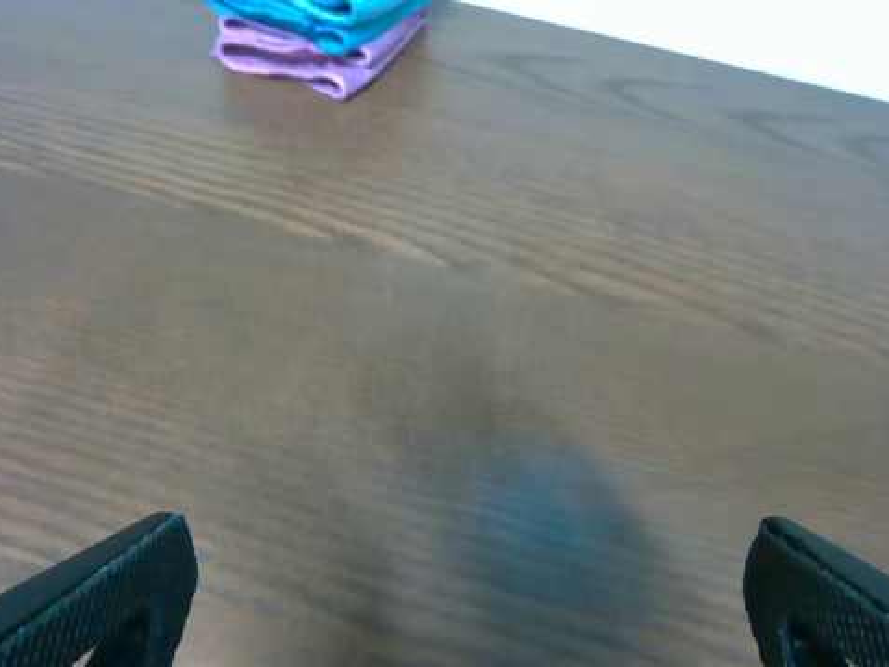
Query: How would the gripper need to translate, in its own coordinates, for its tips to touch the purple cloth @ (258, 49)?
A. 5.6 inches to the right, then 2.7 inches up, then 14.9 inches forward
B. 5.6 inches to the left, then 2.7 inches down, then 14.9 inches forward
C. 5.6 inches to the right, then 2.7 inches down, then 14.9 inches forward
D. 5.6 inches to the left, then 2.7 inches up, then 14.9 inches forward
Result: D. 5.6 inches to the left, then 2.7 inches up, then 14.9 inches forward
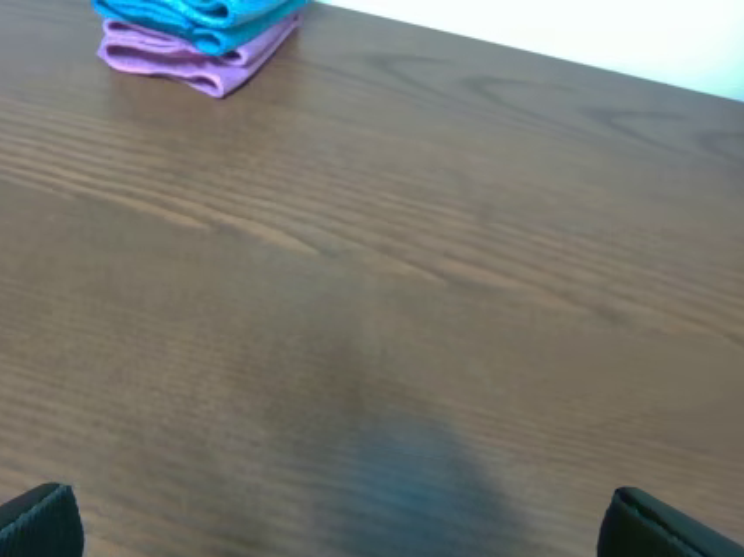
Query: How would the gripper need to translate, in its own coordinates, for its tips to touch the purple cloth @ (140, 51)?
A. 5.6 inches to the right, then 2.5 inches down, then 14.9 inches forward
B. 5.6 inches to the left, then 2.5 inches up, then 14.9 inches forward
C. 5.6 inches to the left, then 2.5 inches down, then 14.9 inches forward
D. 5.6 inches to the right, then 2.5 inches up, then 14.9 inches forward
Result: B. 5.6 inches to the left, then 2.5 inches up, then 14.9 inches forward
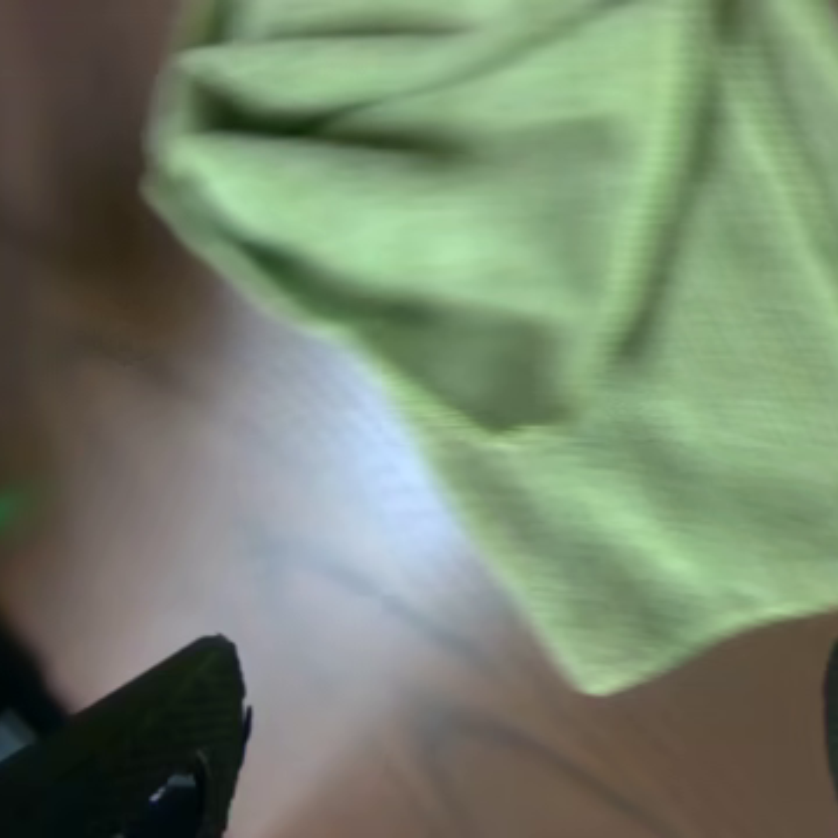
Query: How would the gripper need to translate, in its own coordinates, for its tips to touch the green fabric @ (606, 206)?
A. 0.9 inches to the right, then 1.4 inches up, then 5.7 inches forward
B. 0.9 inches to the left, then 1.4 inches down, then 5.7 inches forward
C. 0.9 inches to the left, then 1.4 inches up, then 5.7 inches forward
D. 0.9 inches to the right, then 1.4 inches down, then 5.7 inches forward
Result: A. 0.9 inches to the right, then 1.4 inches up, then 5.7 inches forward
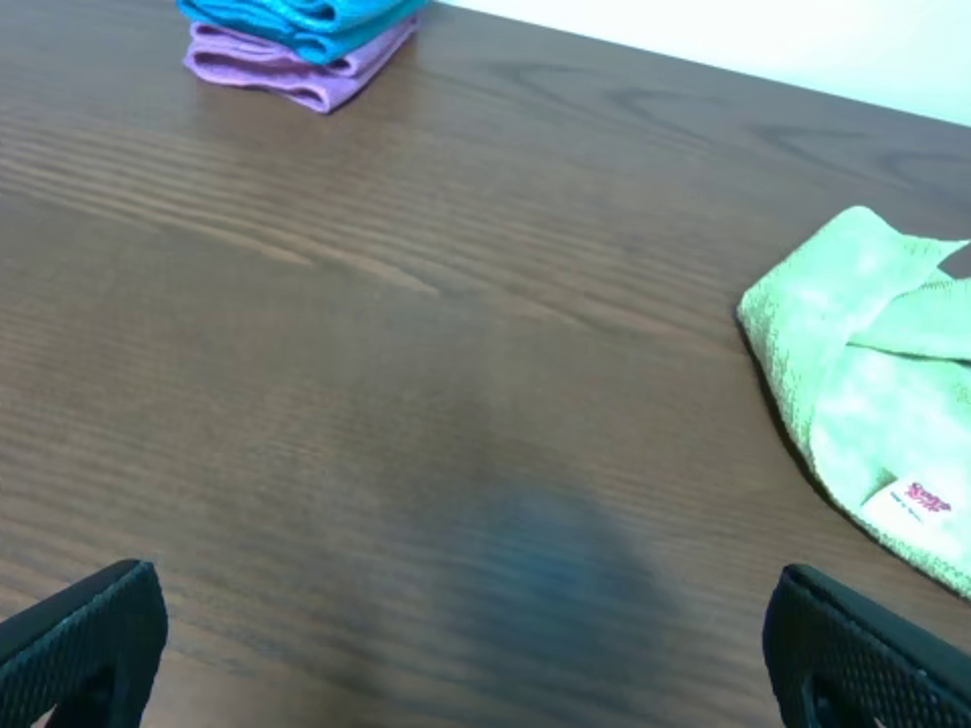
Query: How would the gripper need to translate, in its own coordinates, for its tips to touch the purple cloth @ (233, 59)?
A. 5.6 inches to the left, then 2.5 inches up, then 14.9 inches forward
B. 5.6 inches to the right, then 2.5 inches down, then 14.9 inches forward
C. 5.6 inches to the left, then 2.5 inches down, then 14.9 inches forward
D. 5.6 inches to the right, then 2.5 inches up, then 14.9 inches forward
Result: A. 5.6 inches to the left, then 2.5 inches up, then 14.9 inches forward
